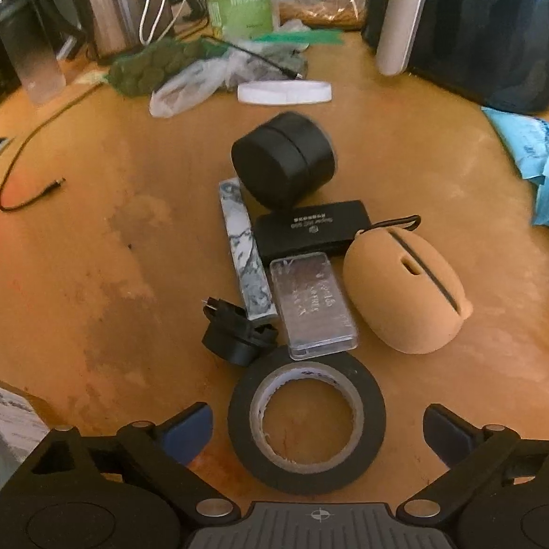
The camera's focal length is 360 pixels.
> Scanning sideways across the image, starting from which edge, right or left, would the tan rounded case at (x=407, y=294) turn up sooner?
right
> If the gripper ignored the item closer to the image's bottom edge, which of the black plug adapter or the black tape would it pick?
the black plug adapter
